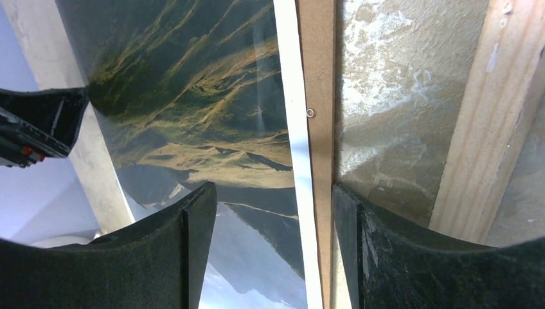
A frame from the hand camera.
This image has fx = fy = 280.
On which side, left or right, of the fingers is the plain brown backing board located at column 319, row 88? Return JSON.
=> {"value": "right"}
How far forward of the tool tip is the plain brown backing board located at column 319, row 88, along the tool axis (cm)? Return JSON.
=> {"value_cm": 2.7}
